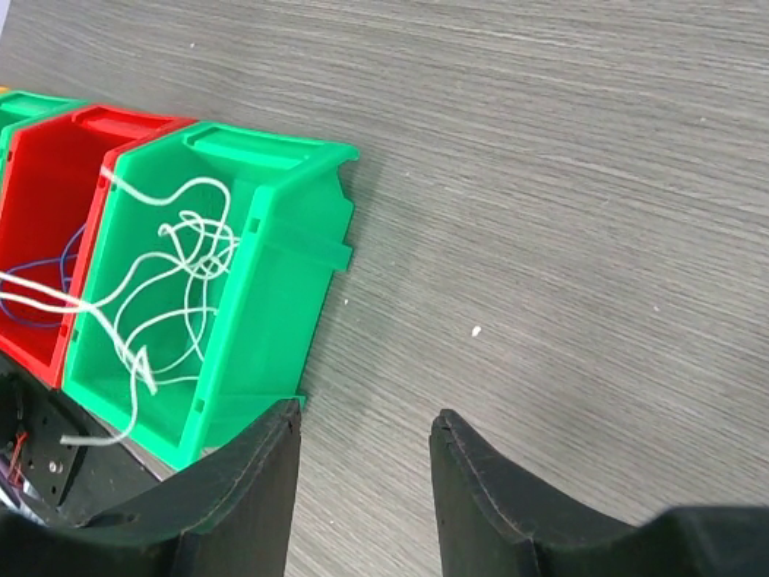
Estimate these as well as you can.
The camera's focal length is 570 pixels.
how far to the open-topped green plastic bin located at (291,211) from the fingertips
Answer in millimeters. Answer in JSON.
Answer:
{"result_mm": 155}
